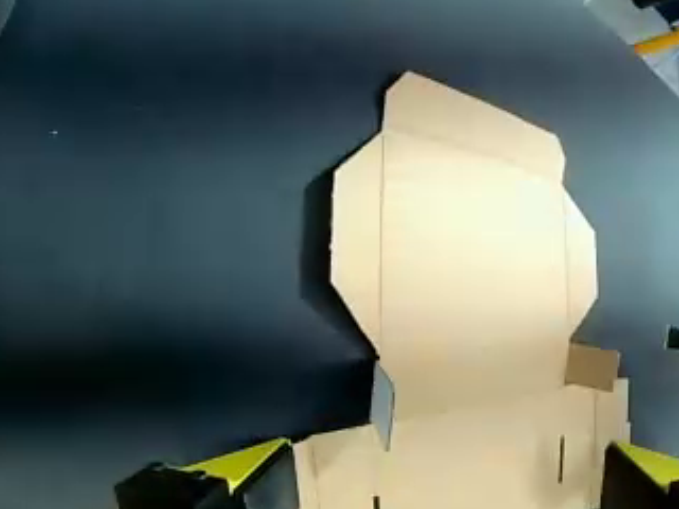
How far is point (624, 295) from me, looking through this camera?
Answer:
It's about 15.5in away.
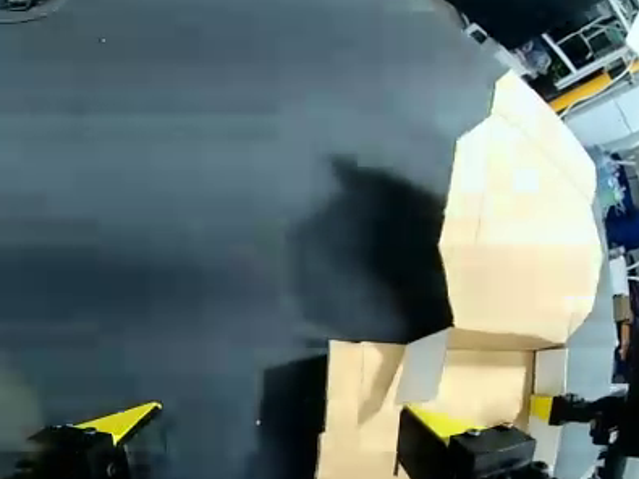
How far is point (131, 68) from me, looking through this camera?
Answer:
It's about 6.9in away.
